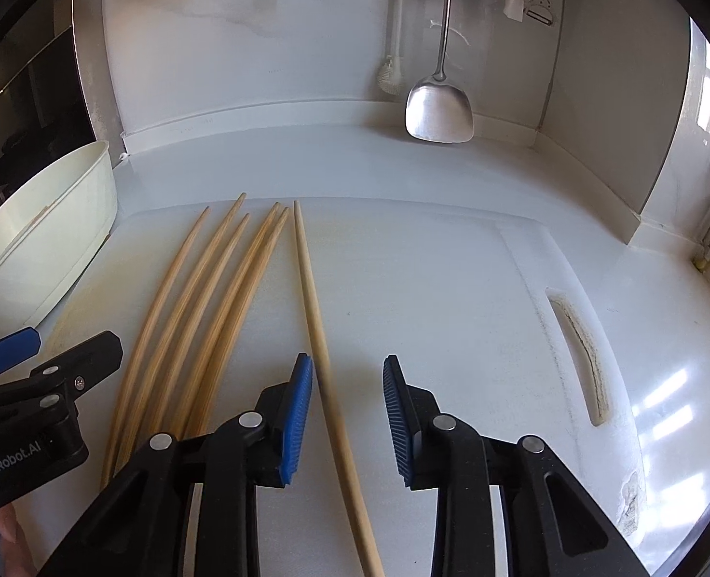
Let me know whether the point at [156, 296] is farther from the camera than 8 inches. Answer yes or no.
No.
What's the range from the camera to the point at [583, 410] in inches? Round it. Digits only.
5
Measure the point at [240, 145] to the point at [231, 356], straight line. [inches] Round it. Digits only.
13
